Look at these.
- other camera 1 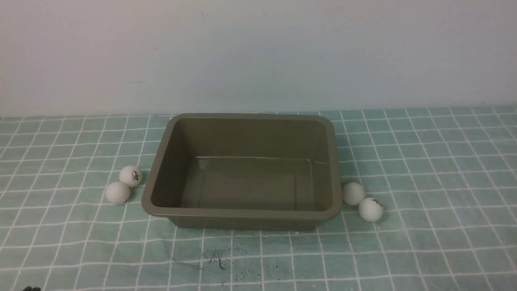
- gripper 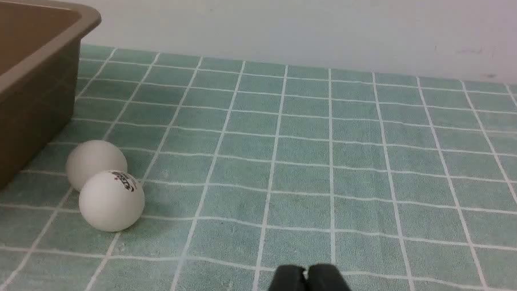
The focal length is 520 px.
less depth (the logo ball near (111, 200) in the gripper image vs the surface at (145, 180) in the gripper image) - the logo ball near (111, 200) in the gripper image
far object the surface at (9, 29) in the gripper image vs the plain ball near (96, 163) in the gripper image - the surface at (9, 29) in the gripper image
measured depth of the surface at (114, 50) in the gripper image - 24.0 inches
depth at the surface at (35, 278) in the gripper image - 12.6 inches
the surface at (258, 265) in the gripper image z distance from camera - 13.0 inches
